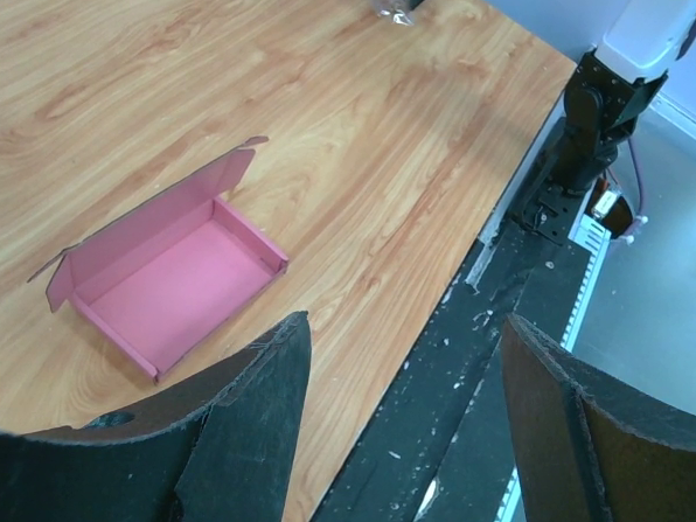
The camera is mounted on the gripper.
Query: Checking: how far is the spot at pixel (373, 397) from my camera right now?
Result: About 15.4 inches from the camera.
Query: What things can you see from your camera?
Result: I can see an open pink box, a wooden tabletop, two dark gripper fingers, and part of a black and white robotic device.
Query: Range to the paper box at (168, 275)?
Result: 15.9 inches.
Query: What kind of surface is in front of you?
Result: A light wood-grain tabletop
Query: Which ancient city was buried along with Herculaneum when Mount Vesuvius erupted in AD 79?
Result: Pompeii was buried along with Herculaneum in that eruption.
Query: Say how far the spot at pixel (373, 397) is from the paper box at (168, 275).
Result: That's roughly 7.2 inches.
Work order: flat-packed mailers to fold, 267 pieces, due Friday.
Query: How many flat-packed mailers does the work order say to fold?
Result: The work order says to fold 267 pieces.
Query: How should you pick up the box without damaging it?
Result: Grip one of its side walls gently so that the thin cardboard doesn't get crushed.
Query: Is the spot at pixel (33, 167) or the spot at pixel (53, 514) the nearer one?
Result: That's the spot at pixel (53, 514).
